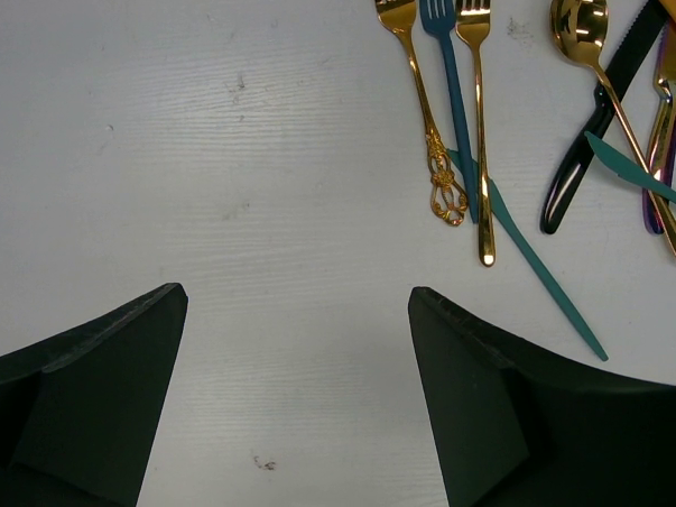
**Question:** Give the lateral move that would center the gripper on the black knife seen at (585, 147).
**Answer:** Right 19.1 centimeters.

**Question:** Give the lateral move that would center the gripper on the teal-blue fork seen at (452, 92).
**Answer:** Right 9.9 centimeters.

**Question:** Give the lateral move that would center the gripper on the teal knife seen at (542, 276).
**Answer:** Right 16.7 centimeters.

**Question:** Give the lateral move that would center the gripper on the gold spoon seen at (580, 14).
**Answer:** Right 17.4 centimeters.

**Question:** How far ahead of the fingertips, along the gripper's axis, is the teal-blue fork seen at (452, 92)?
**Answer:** 18.8 centimeters.

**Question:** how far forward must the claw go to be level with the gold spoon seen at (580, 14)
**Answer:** 20.8 centimeters.

